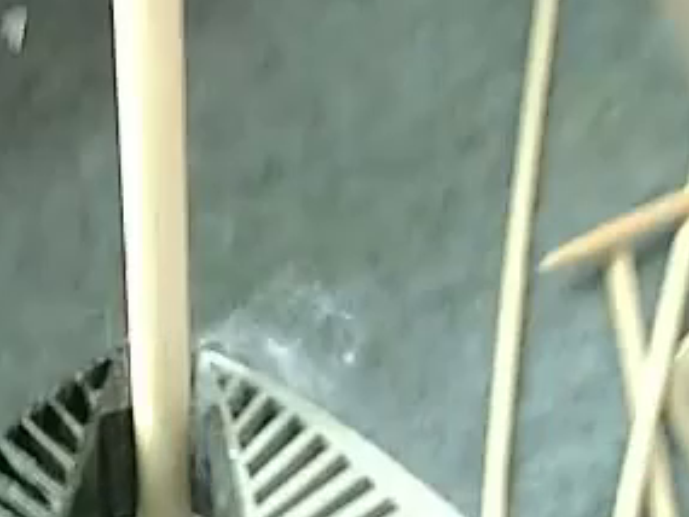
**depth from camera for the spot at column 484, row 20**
about 34.1 centimetres

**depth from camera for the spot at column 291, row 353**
about 33.1 centimetres

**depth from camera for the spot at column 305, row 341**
about 33.2 centimetres

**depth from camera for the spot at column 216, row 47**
about 35.8 centimetres

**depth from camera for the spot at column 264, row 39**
about 35.5 centimetres

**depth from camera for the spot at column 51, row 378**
about 34.3 centimetres

